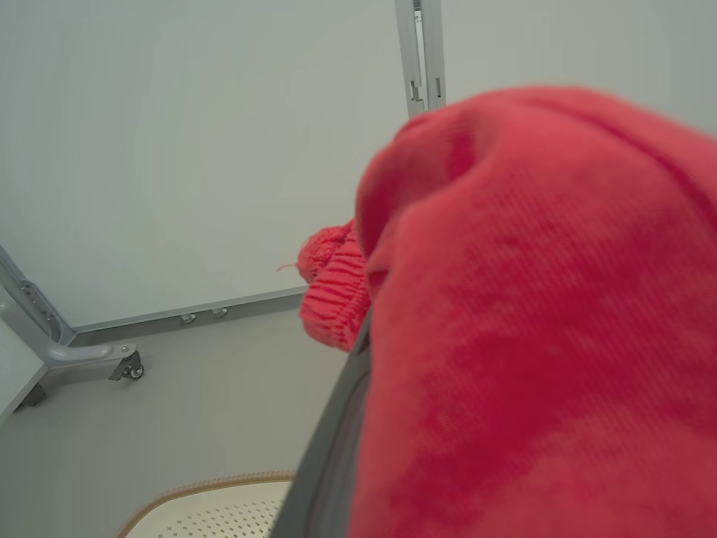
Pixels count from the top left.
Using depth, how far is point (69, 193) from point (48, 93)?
20.0 cm
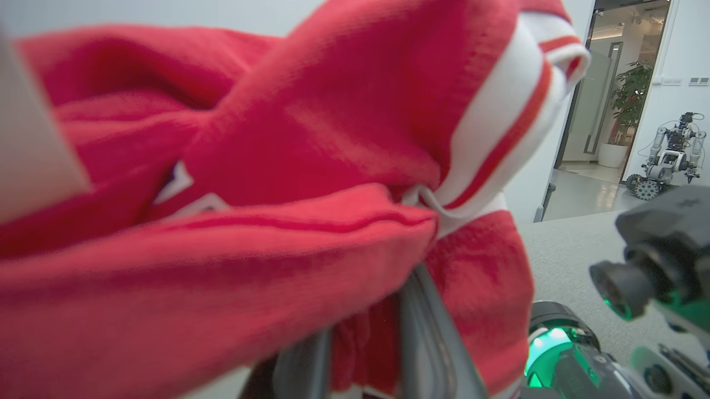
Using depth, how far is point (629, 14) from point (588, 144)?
181.4 cm
